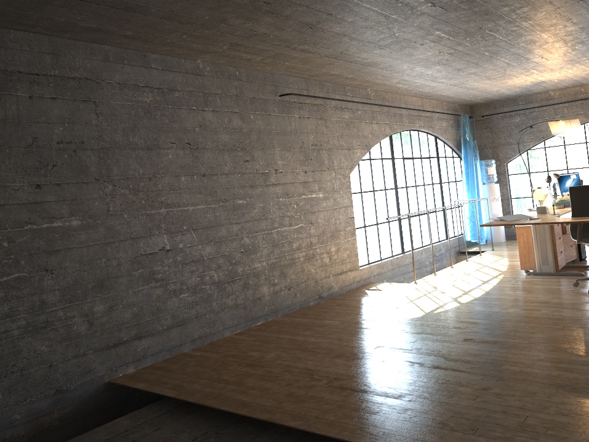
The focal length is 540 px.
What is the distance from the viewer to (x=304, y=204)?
5992 millimetres

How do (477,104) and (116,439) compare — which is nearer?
(116,439)

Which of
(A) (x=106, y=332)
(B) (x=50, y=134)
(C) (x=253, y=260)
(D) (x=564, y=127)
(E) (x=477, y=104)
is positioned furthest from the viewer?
(E) (x=477, y=104)

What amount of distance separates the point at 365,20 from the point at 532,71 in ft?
12.9

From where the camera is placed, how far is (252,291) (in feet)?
17.4

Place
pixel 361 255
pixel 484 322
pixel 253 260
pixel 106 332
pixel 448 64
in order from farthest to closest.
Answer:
1. pixel 361 255
2. pixel 448 64
3. pixel 253 260
4. pixel 484 322
5. pixel 106 332

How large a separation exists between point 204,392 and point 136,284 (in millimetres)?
1106

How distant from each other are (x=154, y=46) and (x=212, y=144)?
1054mm

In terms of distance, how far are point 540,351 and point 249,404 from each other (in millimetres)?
1973

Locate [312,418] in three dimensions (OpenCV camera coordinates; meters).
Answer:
(0.10, 1.06, 3.07)

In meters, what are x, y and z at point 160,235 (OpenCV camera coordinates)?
(-1.10, 0.12, 4.50)

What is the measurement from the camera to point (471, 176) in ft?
30.3

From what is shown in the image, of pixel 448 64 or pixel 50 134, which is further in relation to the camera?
pixel 448 64

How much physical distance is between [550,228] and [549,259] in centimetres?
35

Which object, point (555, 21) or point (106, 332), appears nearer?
point (106, 332)

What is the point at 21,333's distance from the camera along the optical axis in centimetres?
363

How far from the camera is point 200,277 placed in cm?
481

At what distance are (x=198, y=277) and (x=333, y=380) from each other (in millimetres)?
1685

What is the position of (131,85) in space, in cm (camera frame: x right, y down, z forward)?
(-132, -109, 430)

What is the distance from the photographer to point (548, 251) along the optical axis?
6280mm

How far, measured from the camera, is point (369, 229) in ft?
114

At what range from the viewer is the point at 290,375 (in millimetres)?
3812

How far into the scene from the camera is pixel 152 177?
4446 millimetres
